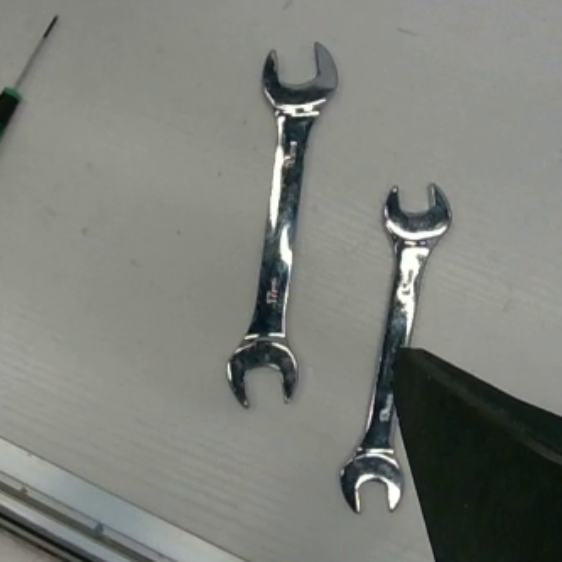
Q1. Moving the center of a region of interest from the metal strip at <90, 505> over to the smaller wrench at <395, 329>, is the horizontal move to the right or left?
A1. right

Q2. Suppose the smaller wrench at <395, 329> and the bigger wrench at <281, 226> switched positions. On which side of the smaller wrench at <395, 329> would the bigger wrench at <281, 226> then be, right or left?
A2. right

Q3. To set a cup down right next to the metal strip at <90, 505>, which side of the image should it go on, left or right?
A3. left

